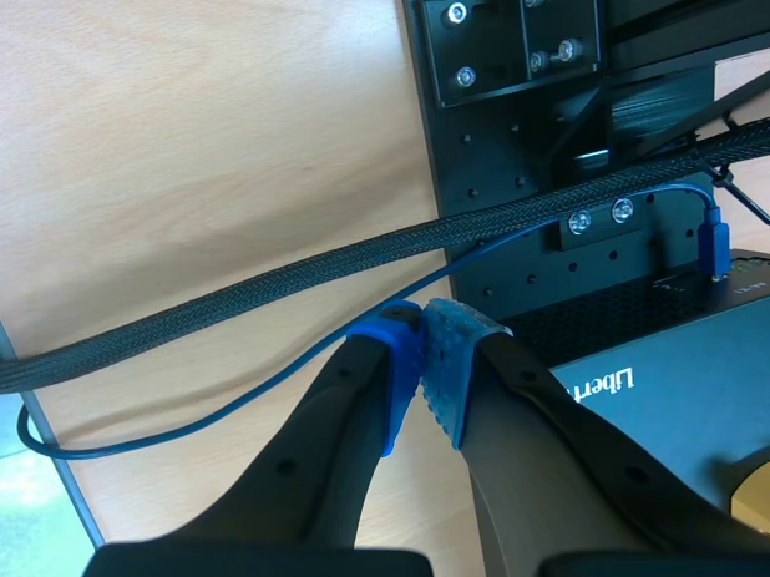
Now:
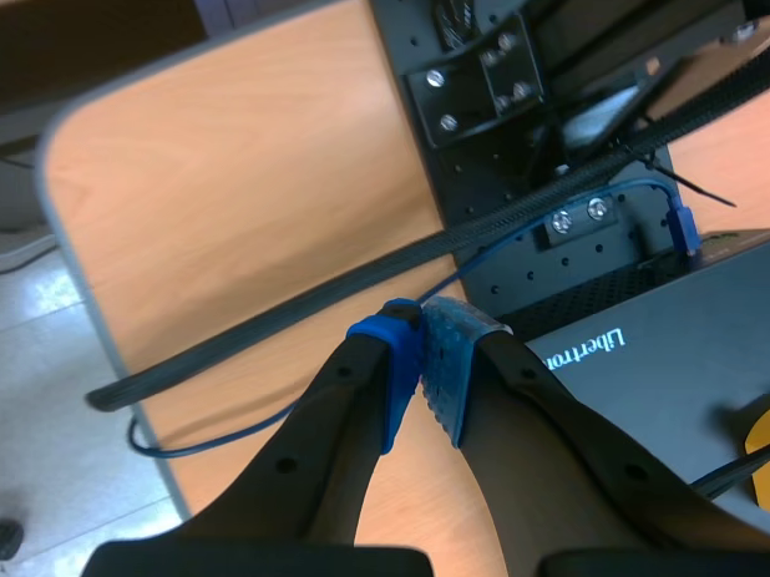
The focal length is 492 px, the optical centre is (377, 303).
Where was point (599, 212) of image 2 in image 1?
[624, 214]
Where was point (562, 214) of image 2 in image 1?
[582, 213]
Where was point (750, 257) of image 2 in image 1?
out of view
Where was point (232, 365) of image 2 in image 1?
[156, 353]
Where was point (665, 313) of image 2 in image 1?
[685, 354]
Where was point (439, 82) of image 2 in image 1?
[459, 18]
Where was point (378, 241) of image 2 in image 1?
[355, 216]
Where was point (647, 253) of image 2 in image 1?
[664, 266]
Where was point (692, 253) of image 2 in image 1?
[718, 279]
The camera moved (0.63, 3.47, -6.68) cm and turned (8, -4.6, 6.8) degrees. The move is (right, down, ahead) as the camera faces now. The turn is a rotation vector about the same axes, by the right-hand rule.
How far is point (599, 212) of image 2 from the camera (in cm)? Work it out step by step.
Match in image 1: (624, 214)
Lens distortion: small
Without the rotation = (624, 214) rotated by (-8, 4.6, -6.8) degrees = (661, 250)
Disparity in x = 661 − 599 = 62 px
Pixels from centre = 661 − 377 = 284 px
Depth = (focal length × move right − pixels from centre × move ahead) / disparity = (492 × 0.63 − 284 × (-6.68)) / 62 = (309.96 − (-1897.12)) / 62 = 2207.08 / 62 = 35.6 cm
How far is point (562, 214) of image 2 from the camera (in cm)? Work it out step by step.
Match in image 1: (582, 213)
Lens distortion: small
Without the rotation = (582, 213) rotated by (-8, 4.6, -6.8) degrees = (617, 254)
Disparity in x = 617 − 562 = 55 px
Pixels from centre = 617 − 377 = 240 px
Depth = (focal length × move right − pixels from centre × move ahead) / disparity = (492 × 0.63 − 240 × (-6.68)) / 55 = (309.96 − (-1603.2)) / 55 = 1913.16 / 55 = 34.8 cm
